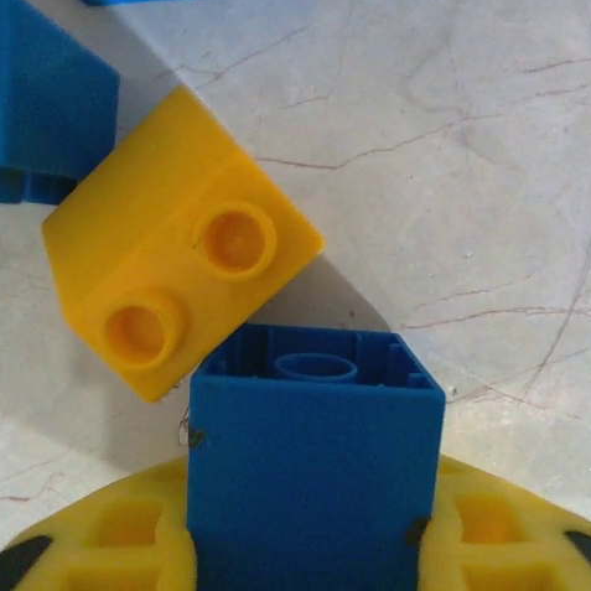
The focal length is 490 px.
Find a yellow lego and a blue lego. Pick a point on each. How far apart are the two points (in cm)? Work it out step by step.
Yellow lego: at (177, 291), depth ≈ 5.9 cm
Blue lego: at (315, 449), depth ≈ 5.7 cm
Difference across the image ≈ 2.5 cm
Depth difference = 5.9 - 5.7 = 0.2 cm
Distance = √(difference across the image² + depth difference²) = √(2.5² + 0.2²) = 2.5 cm
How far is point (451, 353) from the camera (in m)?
0.09
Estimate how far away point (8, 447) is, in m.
0.10
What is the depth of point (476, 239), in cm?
8.7
